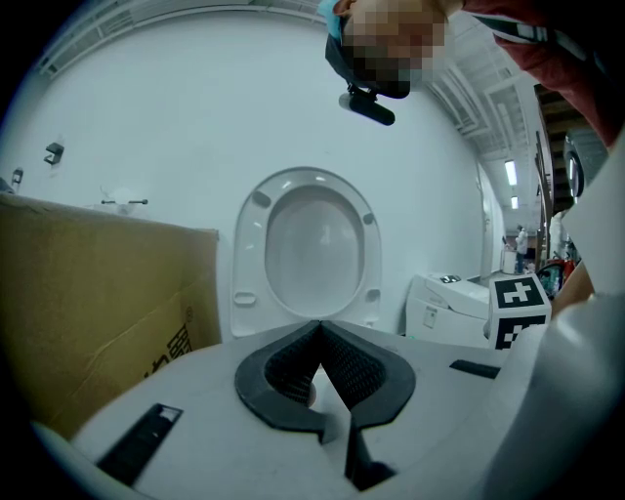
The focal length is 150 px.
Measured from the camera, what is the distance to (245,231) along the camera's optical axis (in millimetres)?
261

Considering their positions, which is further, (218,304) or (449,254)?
(449,254)

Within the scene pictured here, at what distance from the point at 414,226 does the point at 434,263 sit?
0.351 metres

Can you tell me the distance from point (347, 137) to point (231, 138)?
511 millimetres

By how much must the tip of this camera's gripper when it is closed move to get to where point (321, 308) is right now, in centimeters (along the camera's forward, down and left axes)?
(20.2, 8.1, -0.8)

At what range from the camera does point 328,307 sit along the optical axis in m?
0.316

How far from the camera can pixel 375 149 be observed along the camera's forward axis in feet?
2.180

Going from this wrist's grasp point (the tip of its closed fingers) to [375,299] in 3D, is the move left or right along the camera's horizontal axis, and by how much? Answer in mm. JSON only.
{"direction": "right", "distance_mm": 148}

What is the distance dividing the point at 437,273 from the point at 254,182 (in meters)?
1.008

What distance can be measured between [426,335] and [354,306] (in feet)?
1.853

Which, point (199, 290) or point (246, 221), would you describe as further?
point (199, 290)

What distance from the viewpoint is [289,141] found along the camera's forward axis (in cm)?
51.6

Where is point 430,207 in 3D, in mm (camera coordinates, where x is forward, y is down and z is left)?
(835, -273, -785)

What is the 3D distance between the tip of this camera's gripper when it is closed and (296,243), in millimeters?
218

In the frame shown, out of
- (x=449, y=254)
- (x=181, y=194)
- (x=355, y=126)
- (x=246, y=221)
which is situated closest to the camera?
(x=246, y=221)

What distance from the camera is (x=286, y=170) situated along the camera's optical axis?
30.4cm

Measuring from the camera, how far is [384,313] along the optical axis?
2.327ft

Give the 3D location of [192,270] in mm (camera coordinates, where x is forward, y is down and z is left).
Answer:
(268, 51, 266)

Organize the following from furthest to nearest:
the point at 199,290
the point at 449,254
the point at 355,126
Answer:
1. the point at 449,254
2. the point at 355,126
3. the point at 199,290

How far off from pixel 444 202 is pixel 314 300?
1.293 m

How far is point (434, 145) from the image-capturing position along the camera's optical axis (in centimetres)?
90.9

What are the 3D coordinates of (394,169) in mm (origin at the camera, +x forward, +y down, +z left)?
(710, -437, -443)

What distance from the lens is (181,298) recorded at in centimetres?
21.4

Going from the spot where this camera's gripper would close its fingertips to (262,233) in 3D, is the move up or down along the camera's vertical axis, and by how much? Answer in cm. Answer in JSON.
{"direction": "up", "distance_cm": 8.0}

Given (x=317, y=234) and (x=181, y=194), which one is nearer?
(x=317, y=234)

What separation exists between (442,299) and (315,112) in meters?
1.028

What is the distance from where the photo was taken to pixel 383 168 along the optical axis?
2.235 feet
